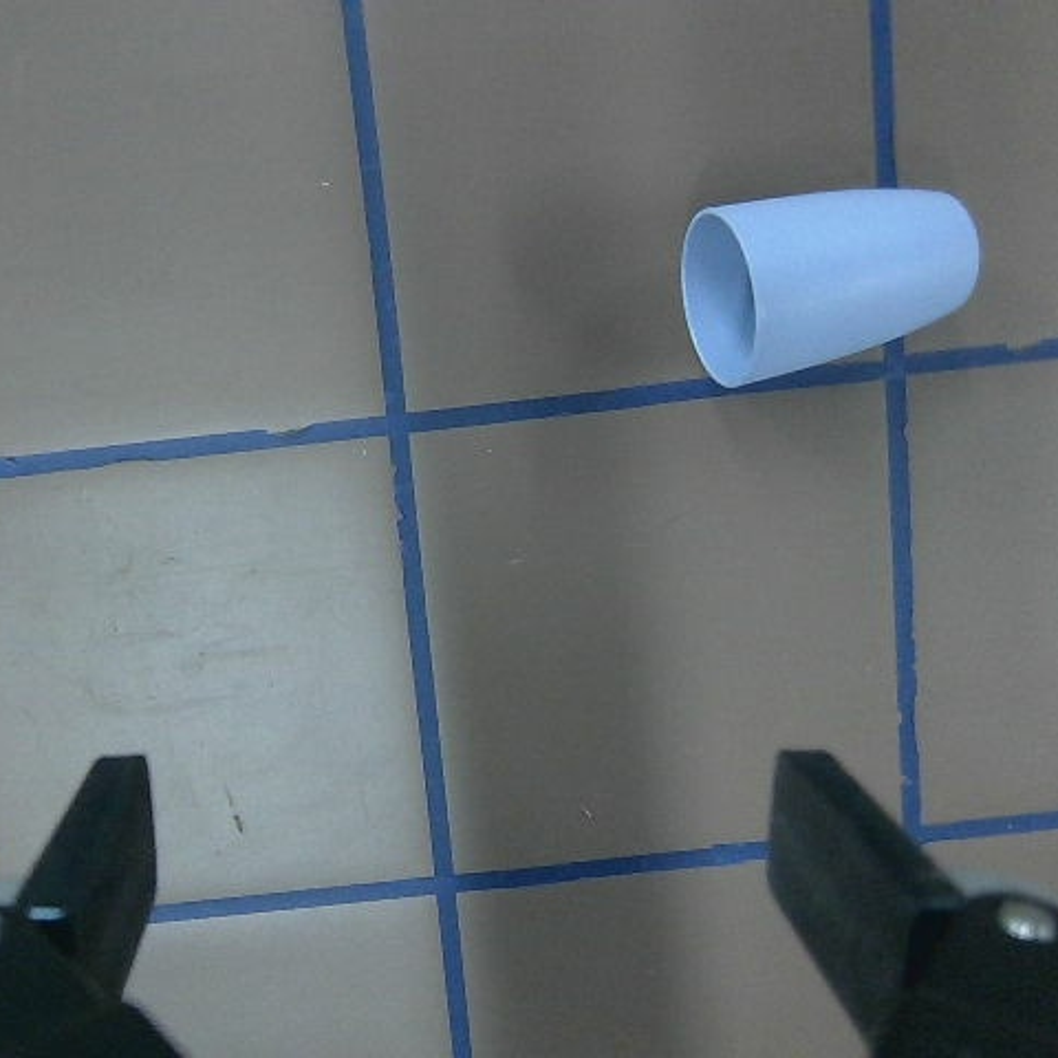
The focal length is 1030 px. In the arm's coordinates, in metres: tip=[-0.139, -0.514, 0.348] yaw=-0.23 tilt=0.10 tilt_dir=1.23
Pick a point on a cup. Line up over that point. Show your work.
Cup: pixel (801, 281)
Where the gripper would land: (419, 525)
Offset right in the picture: about 0.154 m
Offset up in the picture: about 0.106 m
Picture right, in the arm's axes = (cos(yaw), sin(yaw)) = (cos(-0.23), sin(-0.23)) = (0.974, -0.228)
Picture up, in the arm's axes = (-sin(yaw), cos(yaw)) = (0.228, 0.974)
Move = offset right * picture right + offset up * picture up = 0.154 * (0.974, -0.228) + 0.106 * (0.228, 0.974) = (0.174, 0.068) m
Target = tip + move = (-0.139, -0.514) + (0.174, 0.068) = (0.035, -0.446) m
Distance to move = sqrt(0.174^2 + 0.068^2) = 0.187 m
Lined up before moving (within 0.02 m)? 0.187 >= 0.02, so no
